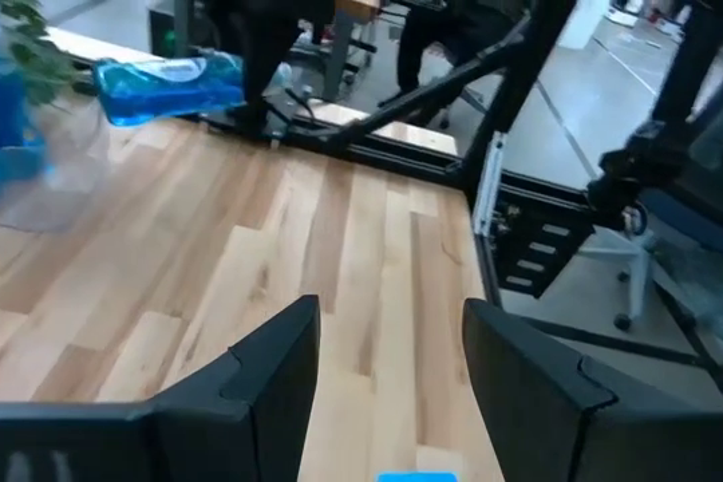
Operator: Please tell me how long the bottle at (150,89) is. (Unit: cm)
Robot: About 11.1 centimeters
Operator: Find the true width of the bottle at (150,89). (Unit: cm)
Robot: About 4.4 centimeters
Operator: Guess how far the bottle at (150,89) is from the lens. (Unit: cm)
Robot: About 33.7 centimeters
